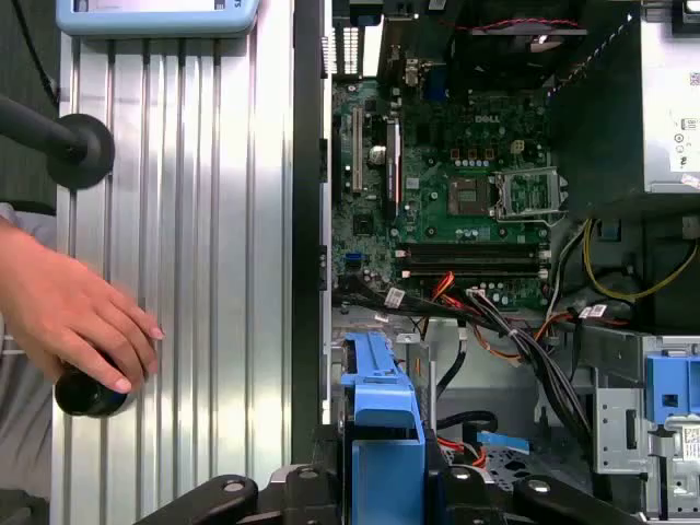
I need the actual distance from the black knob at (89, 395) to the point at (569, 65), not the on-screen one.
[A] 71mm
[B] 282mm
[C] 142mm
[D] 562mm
[D] 562mm
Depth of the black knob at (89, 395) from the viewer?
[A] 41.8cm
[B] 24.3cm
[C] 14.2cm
[A] 41.8cm
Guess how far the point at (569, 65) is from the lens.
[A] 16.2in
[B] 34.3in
[A] 16.2in
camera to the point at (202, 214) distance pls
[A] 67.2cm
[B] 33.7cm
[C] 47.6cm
[C] 47.6cm
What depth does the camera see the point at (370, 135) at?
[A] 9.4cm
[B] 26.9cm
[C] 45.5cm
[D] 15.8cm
[C] 45.5cm
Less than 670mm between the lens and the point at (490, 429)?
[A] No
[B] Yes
[B] Yes
